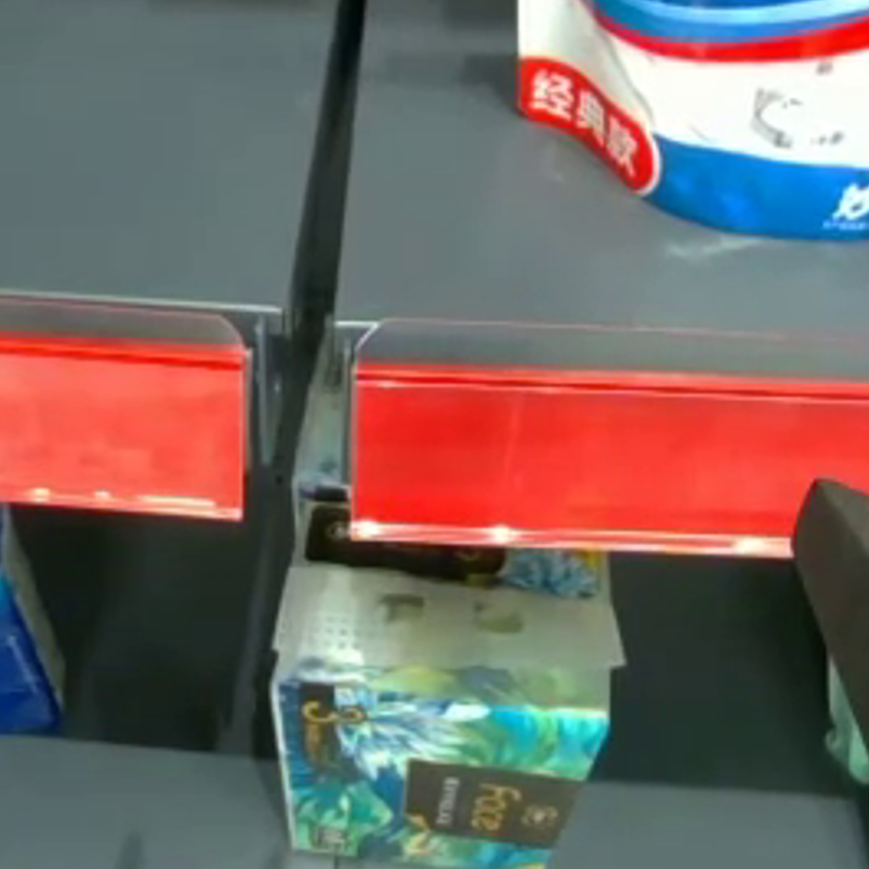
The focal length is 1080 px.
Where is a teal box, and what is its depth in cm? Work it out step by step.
Location: (441, 673)
Edge pixels: (277, 724), (609, 716)
Apparent size = √((609 − 277)² + (724 − 716)²) = 332 px
Real size ≈ 13.0 cm
Distance from the camera = focal length × real size / apparent size = 1080 × 13.0 / 332 = 42.3 cm
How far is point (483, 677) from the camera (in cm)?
40.5
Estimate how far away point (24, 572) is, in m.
0.546
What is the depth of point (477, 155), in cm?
26.3
